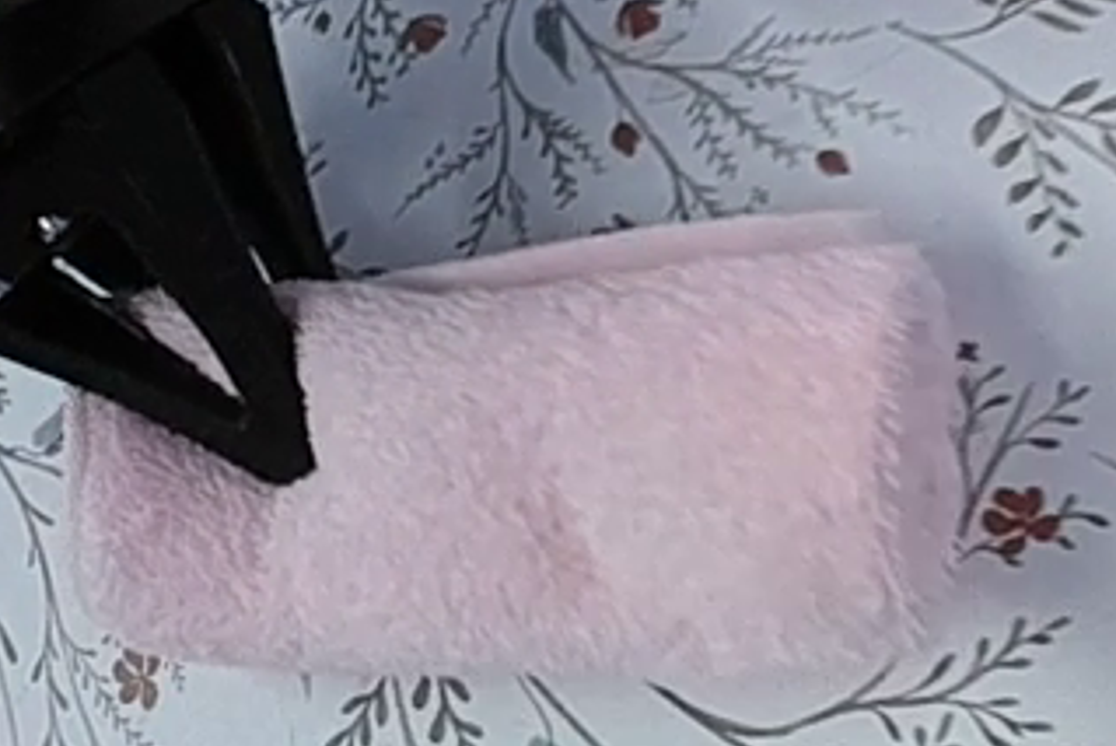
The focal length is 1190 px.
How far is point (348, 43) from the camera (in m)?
0.28
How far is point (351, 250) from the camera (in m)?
0.26
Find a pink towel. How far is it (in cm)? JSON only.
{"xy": [627, 450], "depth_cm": 17.5}
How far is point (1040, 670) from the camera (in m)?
0.19
